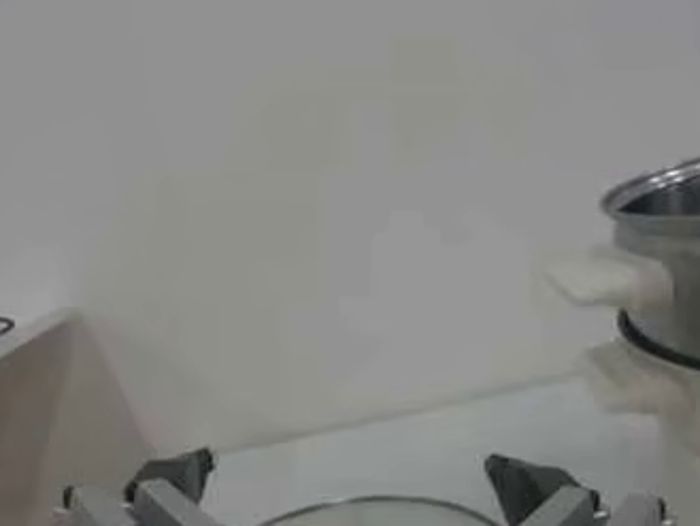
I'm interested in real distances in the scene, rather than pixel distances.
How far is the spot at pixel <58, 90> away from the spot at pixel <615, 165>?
22.8 in
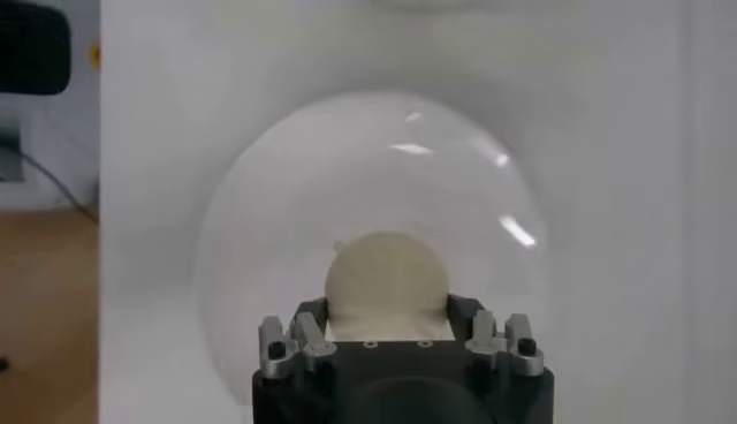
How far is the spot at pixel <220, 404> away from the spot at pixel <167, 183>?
7.4 in
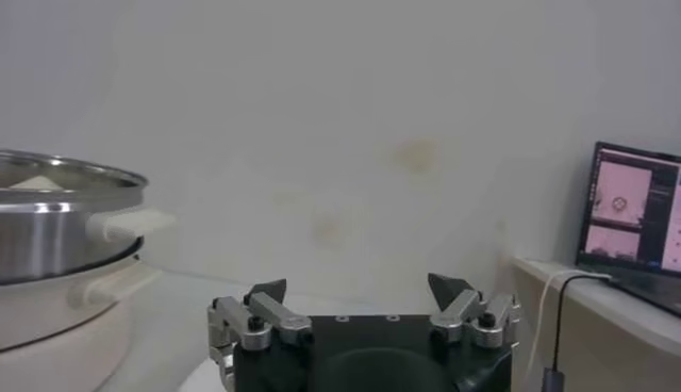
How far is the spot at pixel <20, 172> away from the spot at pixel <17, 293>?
11.1 in
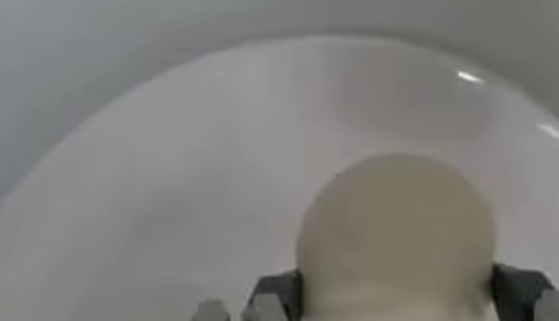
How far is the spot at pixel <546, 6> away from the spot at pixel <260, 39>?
5.2 in
